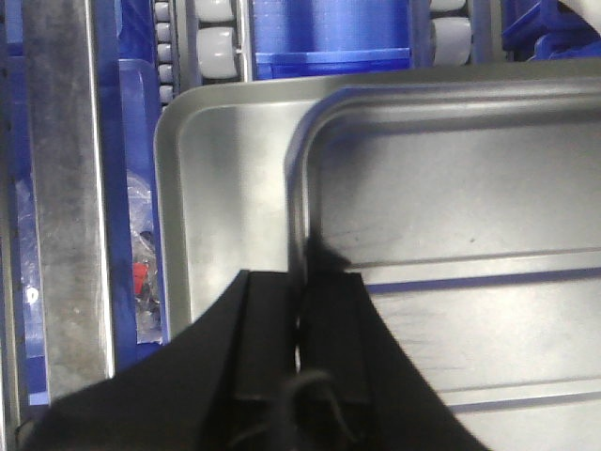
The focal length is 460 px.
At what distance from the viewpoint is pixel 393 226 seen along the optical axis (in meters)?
0.135

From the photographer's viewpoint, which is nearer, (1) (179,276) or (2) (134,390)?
(2) (134,390)

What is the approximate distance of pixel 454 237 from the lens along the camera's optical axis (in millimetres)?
138

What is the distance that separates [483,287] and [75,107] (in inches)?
8.17

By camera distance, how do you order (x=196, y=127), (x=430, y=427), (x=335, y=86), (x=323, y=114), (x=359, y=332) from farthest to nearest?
(x=196, y=127)
(x=335, y=86)
(x=323, y=114)
(x=359, y=332)
(x=430, y=427)

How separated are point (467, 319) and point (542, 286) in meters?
0.025

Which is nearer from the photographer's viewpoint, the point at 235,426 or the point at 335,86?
the point at 235,426

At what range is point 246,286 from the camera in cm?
10.8

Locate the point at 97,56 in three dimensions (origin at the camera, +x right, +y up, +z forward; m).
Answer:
(-0.097, 0.075, 0.236)

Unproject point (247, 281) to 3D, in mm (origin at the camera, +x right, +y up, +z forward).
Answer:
(-10, -18, 110)

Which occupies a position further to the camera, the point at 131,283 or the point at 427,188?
the point at 131,283

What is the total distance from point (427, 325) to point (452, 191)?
0.137 feet

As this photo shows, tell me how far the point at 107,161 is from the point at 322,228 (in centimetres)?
18.5

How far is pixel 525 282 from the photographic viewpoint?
14.3 centimetres

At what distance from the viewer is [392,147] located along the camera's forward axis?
13.0 centimetres

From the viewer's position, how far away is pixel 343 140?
5.04 inches

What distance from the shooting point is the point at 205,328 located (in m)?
0.087

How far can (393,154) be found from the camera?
0.428 feet

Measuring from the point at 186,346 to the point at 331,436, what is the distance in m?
0.028

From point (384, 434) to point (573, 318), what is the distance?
113 millimetres

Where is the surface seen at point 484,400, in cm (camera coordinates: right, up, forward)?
(6.2, -6.2, 14.8)

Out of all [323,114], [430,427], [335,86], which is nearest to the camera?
[430,427]

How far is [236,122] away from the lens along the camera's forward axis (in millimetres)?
298
